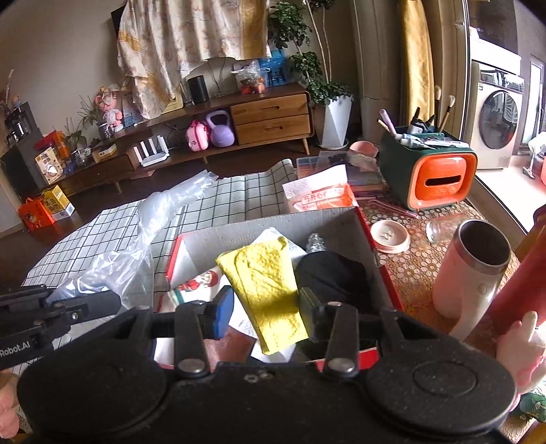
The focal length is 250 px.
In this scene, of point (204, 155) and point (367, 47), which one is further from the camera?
point (204, 155)

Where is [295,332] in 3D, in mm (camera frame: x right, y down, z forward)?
(18, 65, 158)

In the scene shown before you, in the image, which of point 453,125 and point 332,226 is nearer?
point 332,226

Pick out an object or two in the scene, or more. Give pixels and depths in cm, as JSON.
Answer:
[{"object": "pink-white tumbler", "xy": [471, 270], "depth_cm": 21.4}, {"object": "box", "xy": [386, 273], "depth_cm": 25.7}, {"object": "orange-green organizer", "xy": [433, 174], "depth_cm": 39.2}, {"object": "pink dish", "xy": [391, 236], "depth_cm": 42.5}, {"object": "yellow cloth", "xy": [266, 283], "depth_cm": 14.5}]

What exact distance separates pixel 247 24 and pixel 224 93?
1.875ft

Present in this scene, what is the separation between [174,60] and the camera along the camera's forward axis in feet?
4.488

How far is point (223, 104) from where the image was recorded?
149.0 centimetres

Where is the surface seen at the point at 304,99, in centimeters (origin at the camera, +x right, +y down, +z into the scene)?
(23.0, -84.0, 143.7)

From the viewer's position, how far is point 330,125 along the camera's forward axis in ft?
5.168

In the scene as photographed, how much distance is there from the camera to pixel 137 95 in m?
1.479

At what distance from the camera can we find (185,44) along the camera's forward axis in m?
1.312

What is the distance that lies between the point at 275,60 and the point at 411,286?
67.33 inches

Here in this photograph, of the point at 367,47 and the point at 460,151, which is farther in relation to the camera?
the point at 367,47

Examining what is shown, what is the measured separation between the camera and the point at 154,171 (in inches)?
76.73

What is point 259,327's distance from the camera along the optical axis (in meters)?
0.152

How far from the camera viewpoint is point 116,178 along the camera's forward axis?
173.3cm

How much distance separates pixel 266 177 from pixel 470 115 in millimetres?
1455

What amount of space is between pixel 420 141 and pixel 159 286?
557mm
